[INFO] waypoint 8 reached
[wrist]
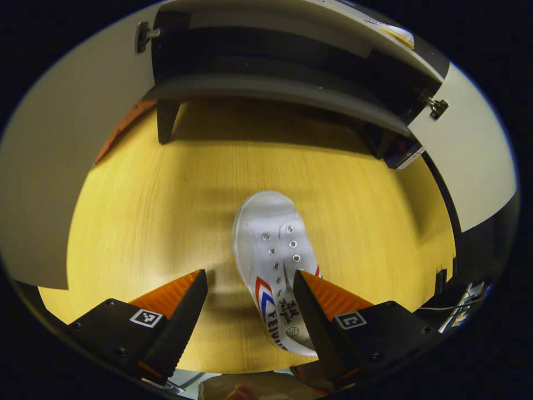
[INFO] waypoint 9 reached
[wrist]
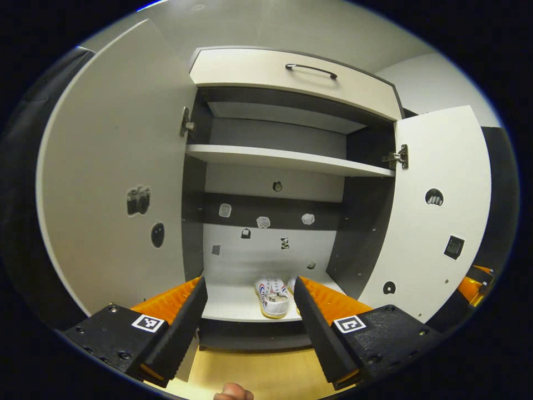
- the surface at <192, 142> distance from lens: 0.299 metres
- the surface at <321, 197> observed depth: 0.578 metres
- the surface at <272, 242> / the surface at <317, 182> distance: 0.269 metres
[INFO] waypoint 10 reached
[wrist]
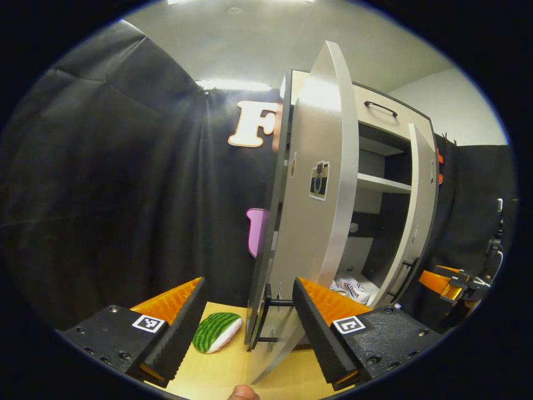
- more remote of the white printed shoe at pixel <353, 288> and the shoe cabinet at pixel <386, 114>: The white printed shoe
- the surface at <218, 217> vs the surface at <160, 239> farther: The surface at <218, 217>
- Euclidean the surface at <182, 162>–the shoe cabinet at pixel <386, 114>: 0.760 metres
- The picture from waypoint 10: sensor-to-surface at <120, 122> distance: 0.299 metres
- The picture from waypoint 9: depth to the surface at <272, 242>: 0.585 metres
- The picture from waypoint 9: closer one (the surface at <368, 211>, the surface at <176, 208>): The surface at <176, 208>
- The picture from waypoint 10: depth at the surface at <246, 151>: 0.746 metres
